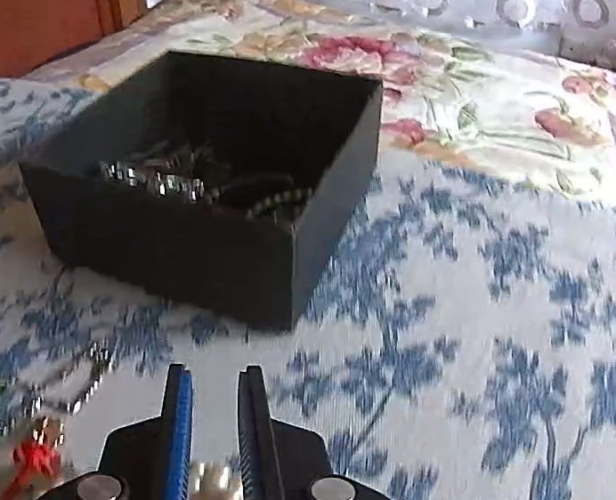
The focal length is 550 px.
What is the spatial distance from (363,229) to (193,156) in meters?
0.100

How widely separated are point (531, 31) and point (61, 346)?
206.1cm

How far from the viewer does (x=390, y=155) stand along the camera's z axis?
0.316 meters

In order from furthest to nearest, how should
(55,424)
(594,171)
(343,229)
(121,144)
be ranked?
1. (594,171)
2. (121,144)
3. (343,229)
4. (55,424)

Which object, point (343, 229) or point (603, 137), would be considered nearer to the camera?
point (343, 229)

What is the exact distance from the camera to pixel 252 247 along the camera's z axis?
0.189 m

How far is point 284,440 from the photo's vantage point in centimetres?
9.8

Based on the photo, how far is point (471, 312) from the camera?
229 mm

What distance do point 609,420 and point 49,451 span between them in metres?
0.206

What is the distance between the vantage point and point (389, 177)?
0.984ft

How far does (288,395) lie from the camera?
0.196m

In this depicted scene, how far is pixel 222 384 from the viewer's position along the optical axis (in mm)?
198

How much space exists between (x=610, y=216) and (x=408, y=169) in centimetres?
12.3

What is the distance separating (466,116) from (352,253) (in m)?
0.811

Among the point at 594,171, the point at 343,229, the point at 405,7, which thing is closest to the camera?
the point at 343,229

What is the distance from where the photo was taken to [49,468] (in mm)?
153

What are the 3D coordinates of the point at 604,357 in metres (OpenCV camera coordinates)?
(0.130, 0.045, 0.210)

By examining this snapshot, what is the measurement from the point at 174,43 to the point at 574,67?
947 millimetres

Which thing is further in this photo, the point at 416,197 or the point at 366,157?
the point at 416,197

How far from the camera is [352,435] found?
18.4cm

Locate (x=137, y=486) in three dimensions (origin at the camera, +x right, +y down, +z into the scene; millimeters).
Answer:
(-26, 38, 79)

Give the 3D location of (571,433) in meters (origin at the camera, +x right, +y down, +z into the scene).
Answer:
(0.103, 0.068, 0.184)

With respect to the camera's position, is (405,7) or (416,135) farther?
(405,7)
